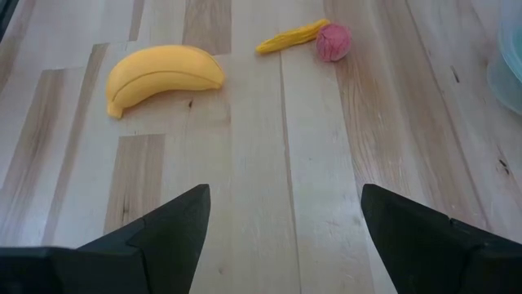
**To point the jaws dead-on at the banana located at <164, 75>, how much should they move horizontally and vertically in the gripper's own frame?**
left by 8.4 cm / up by 3.7 cm

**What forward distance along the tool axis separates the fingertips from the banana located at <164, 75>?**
10.9 cm

